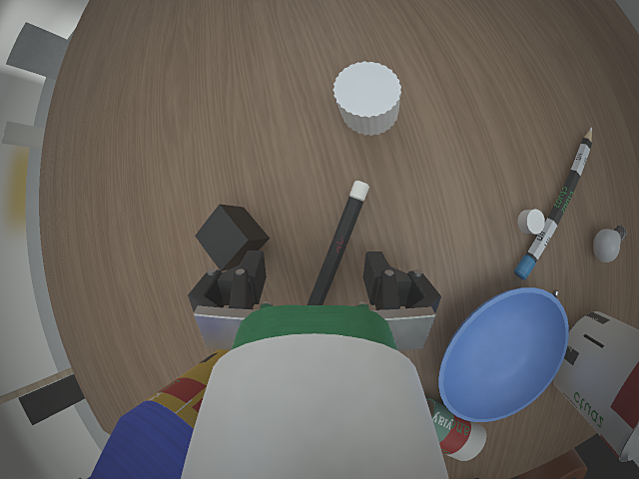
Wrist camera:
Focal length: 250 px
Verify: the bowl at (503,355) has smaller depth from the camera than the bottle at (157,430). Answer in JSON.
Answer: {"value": false}
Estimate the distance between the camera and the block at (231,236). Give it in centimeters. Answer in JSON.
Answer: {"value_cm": 14.5}
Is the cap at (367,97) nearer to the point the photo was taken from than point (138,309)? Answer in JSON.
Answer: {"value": true}
